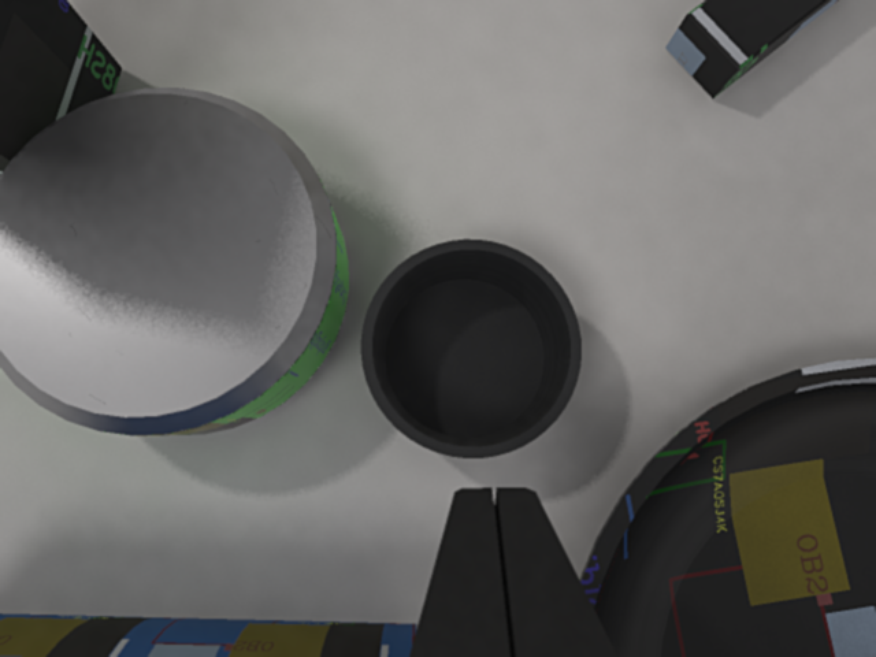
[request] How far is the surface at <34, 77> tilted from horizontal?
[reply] 90°
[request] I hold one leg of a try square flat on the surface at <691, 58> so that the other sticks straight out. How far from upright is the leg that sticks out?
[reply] 90°
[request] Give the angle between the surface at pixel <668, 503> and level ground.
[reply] 29°
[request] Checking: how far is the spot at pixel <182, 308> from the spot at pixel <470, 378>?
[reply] 3 inches
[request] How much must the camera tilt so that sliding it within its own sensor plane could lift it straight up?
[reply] 80°
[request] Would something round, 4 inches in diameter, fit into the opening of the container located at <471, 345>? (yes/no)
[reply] no
